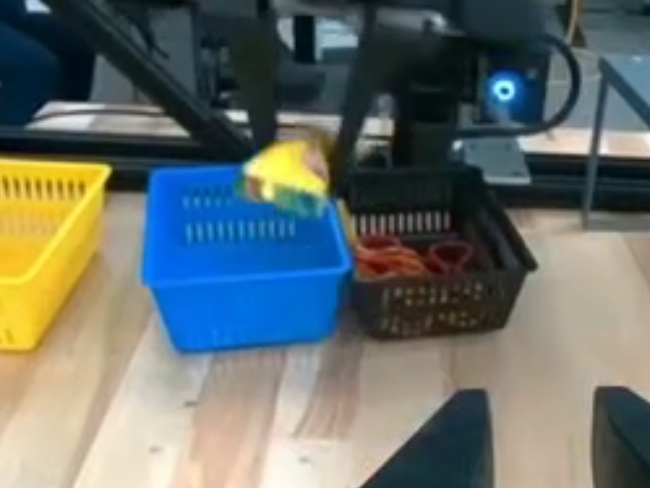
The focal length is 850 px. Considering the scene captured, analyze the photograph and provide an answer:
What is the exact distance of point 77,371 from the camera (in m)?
0.50

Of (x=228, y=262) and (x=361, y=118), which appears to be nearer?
(x=361, y=118)

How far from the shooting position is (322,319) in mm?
508

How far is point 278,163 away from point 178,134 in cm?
39.9

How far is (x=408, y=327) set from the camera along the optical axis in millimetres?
511

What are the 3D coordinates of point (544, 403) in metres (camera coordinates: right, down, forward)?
(0.124, 0.090, 0.465)

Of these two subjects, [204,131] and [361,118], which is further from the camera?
[204,131]

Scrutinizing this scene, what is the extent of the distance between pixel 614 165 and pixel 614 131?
16.2 centimetres

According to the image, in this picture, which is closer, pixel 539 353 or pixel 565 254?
pixel 539 353

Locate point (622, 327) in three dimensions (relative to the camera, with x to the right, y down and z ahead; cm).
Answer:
(19.3, 5.4, 52.8)

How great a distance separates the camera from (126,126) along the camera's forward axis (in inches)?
31.00

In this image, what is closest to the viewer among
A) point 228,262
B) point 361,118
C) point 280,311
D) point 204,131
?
point 361,118

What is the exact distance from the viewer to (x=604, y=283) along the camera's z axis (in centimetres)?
57.8

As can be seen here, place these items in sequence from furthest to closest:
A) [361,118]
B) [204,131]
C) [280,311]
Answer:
[204,131] > [280,311] > [361,118]

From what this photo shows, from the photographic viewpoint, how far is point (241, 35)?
1.145ft

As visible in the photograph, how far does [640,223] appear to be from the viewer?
65.6 cm

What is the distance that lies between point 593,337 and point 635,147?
0.963ft

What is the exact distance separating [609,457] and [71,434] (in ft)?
1.33

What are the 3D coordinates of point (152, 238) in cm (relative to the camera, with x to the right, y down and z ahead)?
(-9.6, -0.2, 52.0)

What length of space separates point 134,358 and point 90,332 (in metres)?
0.04

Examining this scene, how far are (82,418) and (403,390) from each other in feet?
0.56

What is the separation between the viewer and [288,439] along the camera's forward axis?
1.466 ft

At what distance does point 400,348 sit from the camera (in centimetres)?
51.3
